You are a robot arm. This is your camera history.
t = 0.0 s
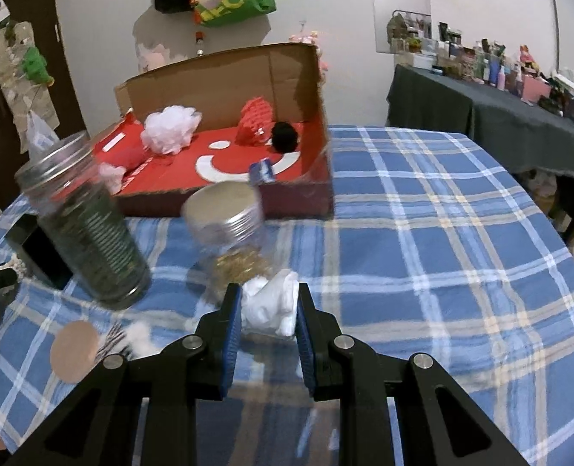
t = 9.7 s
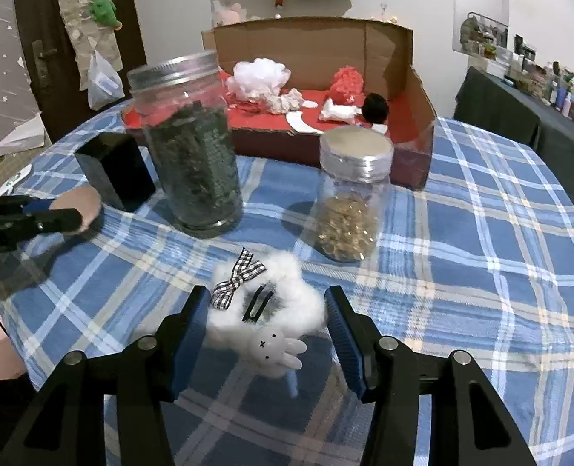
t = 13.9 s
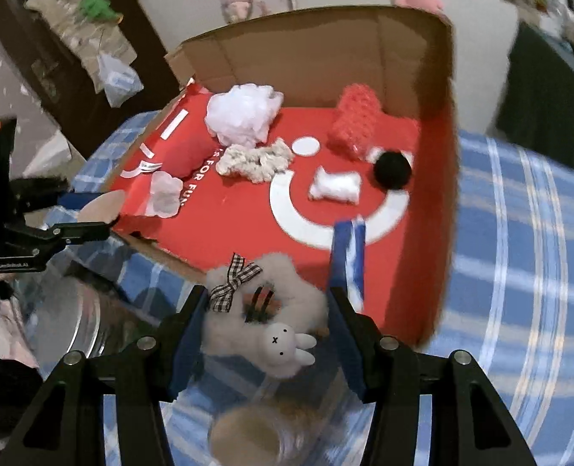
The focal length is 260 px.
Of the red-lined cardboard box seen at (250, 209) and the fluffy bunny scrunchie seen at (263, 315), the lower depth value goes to the fluffy bunny scrunchie.
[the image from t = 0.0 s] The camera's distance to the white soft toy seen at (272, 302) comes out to 11.3cm.
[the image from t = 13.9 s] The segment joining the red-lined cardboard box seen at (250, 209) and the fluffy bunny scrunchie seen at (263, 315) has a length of 16.1cm.
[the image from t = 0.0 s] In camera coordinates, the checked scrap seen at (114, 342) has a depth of 13.5cm.
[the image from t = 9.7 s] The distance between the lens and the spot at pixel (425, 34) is 79.4cm.
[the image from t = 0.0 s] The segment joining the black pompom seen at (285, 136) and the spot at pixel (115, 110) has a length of 146.4cm.
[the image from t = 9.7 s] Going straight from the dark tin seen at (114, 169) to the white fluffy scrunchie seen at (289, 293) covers 18.0cm.
